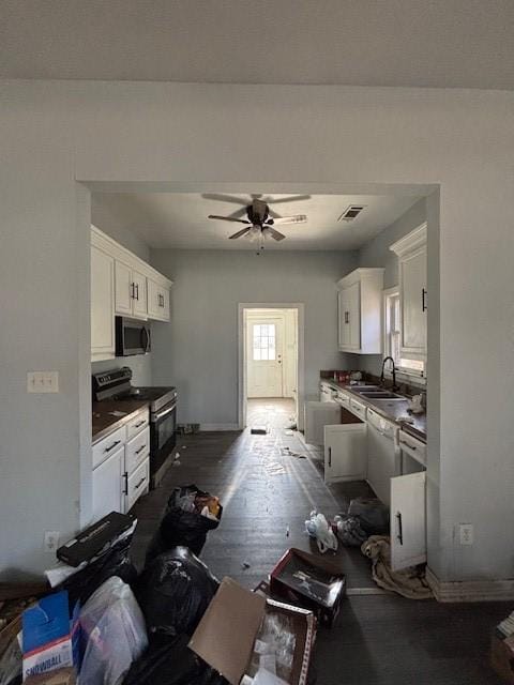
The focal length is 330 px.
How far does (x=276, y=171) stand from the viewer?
5.67ft

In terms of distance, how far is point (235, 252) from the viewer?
514 cm

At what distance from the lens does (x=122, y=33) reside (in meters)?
1.44

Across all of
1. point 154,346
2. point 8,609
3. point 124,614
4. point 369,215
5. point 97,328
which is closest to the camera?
point 124,614

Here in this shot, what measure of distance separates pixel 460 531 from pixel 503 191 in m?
1.84

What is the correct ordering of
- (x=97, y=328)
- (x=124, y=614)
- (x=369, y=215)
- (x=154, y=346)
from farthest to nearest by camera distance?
(x=154, y=346) > (x=369, y=215) > (x=97, y=328) > (x=124, y=614)

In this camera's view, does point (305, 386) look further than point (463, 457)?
Yes

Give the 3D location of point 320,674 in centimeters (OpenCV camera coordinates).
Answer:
(27, 143, 142)

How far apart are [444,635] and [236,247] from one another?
15.1ft

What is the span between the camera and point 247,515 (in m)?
2.68

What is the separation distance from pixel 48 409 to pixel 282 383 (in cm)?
701

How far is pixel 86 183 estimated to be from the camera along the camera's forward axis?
173 cm

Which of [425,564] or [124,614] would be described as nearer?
[124,614]

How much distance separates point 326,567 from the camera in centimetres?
186

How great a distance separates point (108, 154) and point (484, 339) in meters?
2.21

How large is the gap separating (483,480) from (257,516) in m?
1.65

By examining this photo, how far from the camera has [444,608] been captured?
1.73 meters

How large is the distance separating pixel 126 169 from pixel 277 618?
2.31 m

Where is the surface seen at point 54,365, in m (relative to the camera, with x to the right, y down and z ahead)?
(-1.04, 0.12, 1.70)

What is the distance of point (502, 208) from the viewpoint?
1.76 m

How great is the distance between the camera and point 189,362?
5172 millimetres

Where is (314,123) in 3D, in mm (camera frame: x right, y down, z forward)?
(301, -1150, 1732)

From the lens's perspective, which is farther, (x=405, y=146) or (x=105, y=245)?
(x=105, y=245)
